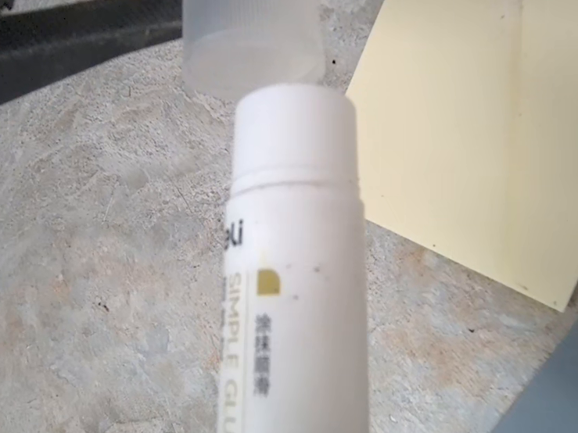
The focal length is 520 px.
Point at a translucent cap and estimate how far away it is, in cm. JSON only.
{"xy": [254, 42], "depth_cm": 9.5}
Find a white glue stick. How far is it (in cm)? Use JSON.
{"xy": [291, 407], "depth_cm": 7.5}
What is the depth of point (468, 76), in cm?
20.8
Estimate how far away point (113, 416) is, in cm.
26.6
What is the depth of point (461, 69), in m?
0.210
